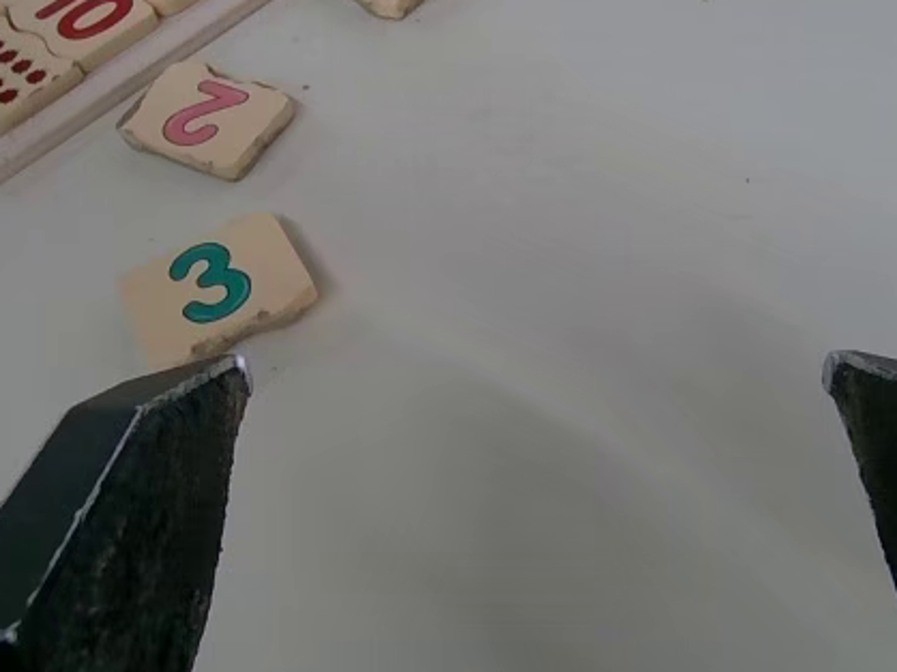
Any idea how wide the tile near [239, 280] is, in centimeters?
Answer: Approx. 3.6 centimeters.
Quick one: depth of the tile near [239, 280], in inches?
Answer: Approx. 6.8 inches.
